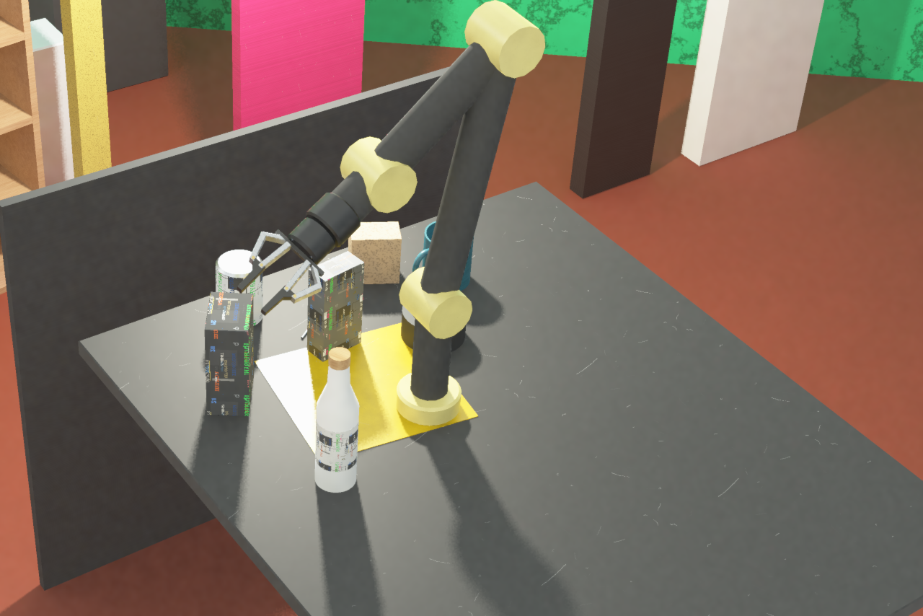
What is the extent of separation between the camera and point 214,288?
315.1 cm

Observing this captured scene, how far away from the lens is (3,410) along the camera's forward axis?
3.711 metres

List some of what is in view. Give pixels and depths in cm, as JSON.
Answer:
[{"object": "box", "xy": [229, 353], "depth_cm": 251.3}]

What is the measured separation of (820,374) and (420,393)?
1.683 meters

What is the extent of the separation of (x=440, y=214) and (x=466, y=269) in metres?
0.439

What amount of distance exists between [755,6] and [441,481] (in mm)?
2358

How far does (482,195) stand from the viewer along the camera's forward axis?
2404mm

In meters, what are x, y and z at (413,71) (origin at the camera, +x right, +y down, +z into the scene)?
(-0.140, -0.689, 5.007)

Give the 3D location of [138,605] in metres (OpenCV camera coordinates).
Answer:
(-0.617, 0.569, 3.292)

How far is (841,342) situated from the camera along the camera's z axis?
13.479 ft

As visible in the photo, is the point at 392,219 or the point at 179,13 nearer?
the point at 392,219

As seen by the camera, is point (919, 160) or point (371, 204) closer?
point (371, 204)

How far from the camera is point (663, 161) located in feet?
15.428

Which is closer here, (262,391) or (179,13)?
(262,391)

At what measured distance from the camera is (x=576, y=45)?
512.2 centimetres

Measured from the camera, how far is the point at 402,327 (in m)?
2.744

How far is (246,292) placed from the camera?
2.705 meters

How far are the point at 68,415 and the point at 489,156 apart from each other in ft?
3.684
